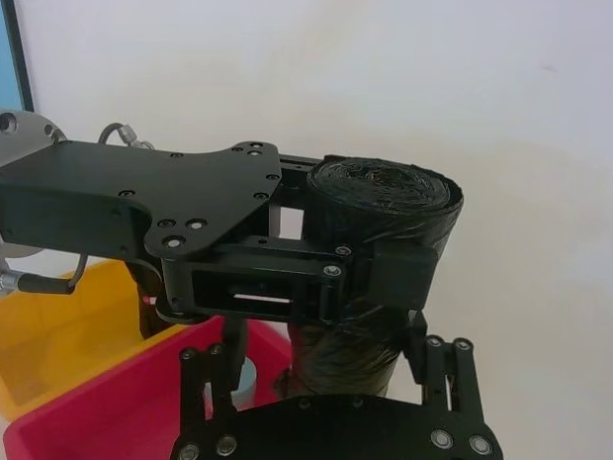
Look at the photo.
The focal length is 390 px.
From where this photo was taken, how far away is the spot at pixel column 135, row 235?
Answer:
124 millimeters.
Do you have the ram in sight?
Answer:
No.
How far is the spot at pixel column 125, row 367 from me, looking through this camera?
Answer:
375 millimeters.
